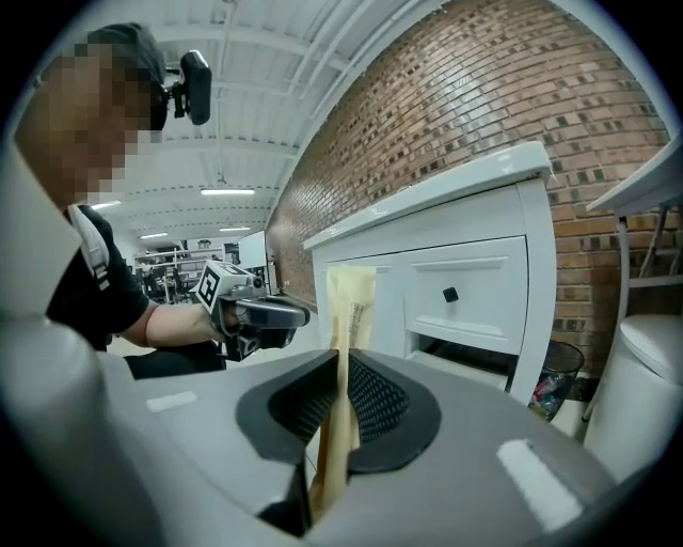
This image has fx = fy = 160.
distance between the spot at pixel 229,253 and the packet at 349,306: 5.49m
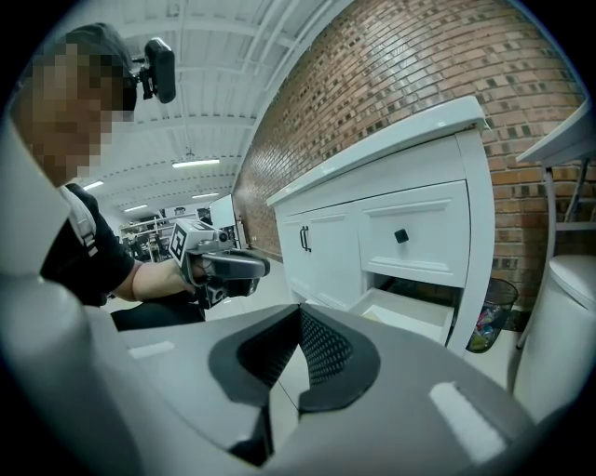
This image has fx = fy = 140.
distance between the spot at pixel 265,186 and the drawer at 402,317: 2.45m
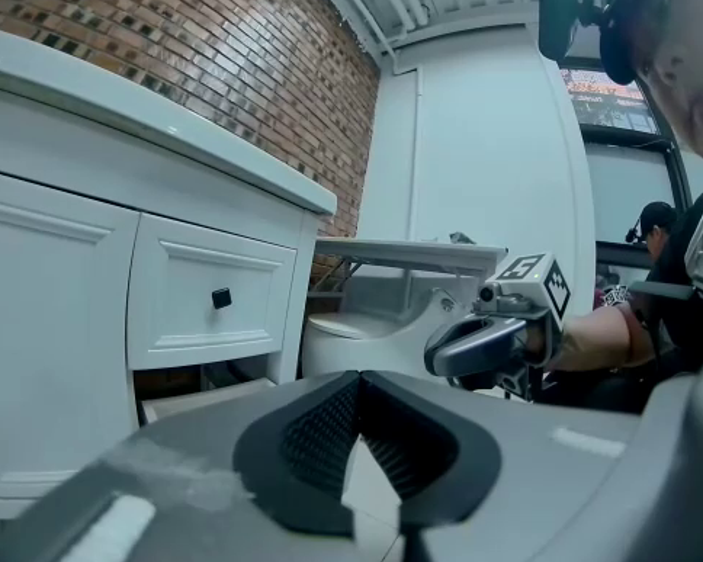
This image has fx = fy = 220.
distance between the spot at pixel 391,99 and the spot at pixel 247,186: 1.60m
